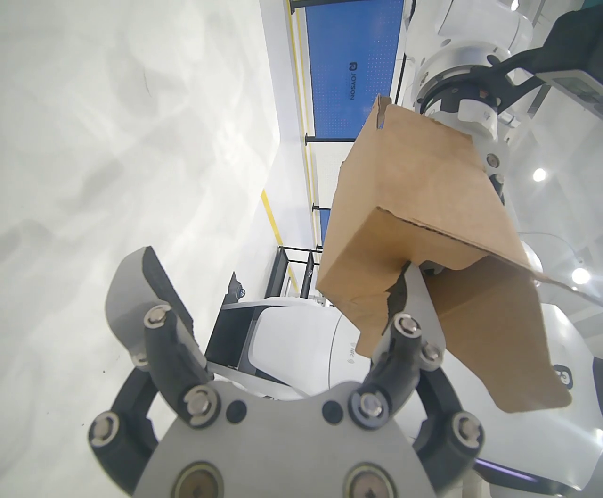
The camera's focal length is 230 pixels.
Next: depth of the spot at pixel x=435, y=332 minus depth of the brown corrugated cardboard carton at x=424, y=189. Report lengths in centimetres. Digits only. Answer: -2.4
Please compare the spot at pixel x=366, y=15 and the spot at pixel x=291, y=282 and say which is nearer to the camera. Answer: spot at pixel x=366, y=15
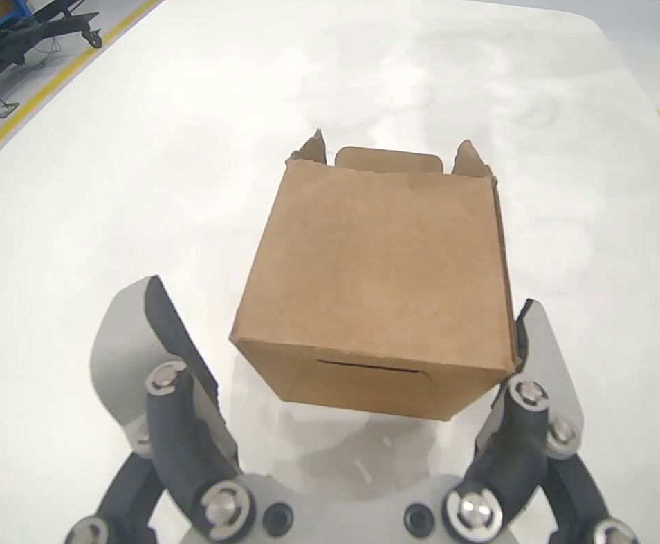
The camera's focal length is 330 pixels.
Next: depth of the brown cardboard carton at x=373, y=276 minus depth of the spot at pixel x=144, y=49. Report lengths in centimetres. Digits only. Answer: -29.0
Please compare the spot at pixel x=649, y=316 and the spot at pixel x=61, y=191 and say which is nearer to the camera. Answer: spot at pixel x=649, y=316
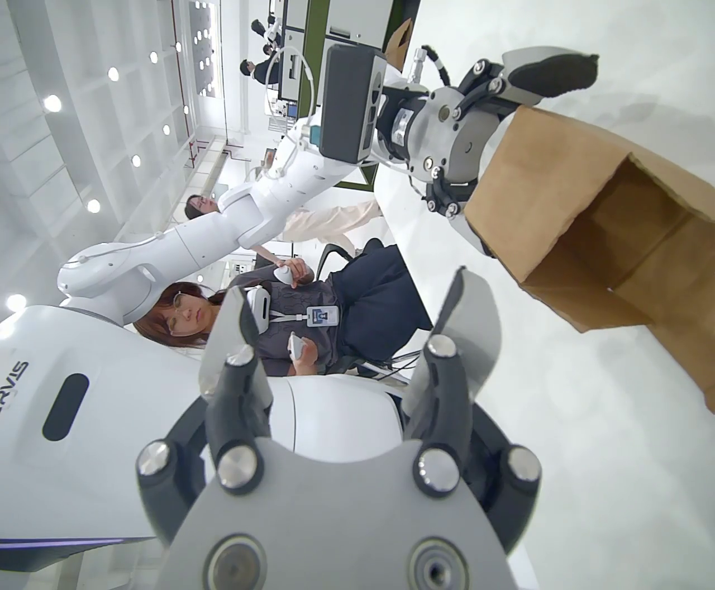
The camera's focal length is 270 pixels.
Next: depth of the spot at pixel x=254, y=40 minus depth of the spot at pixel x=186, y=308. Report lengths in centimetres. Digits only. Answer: 436.8
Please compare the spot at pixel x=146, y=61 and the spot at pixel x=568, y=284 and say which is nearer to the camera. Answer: spot at pixel x=568, y=284
